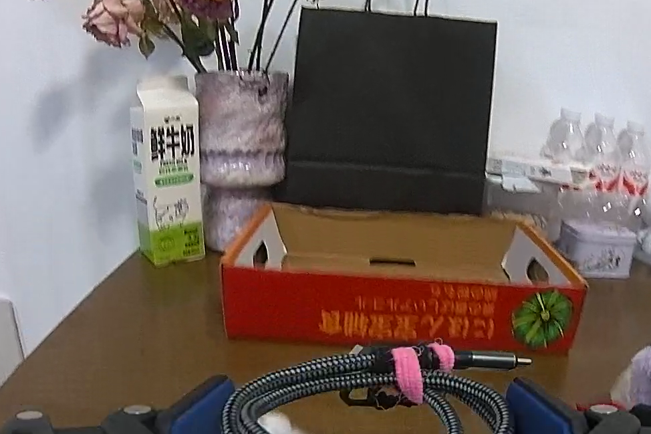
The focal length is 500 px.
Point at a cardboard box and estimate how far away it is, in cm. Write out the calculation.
Location: (343, 278)
Edges: (221, 268), (585, 292)
Apparent size = √((585 - 221)² + (292 - 268)²) = 365 px
True size ≈ 32.2 cm
Distance from the camera = focal length · true size / apparent size = 500 · 32.2 / 365 = 44.1 cm
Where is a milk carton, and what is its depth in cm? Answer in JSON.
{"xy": [165, 136], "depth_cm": 54.7}
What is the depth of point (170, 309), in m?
0.485
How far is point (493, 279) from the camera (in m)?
0.626
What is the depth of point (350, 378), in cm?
16.4
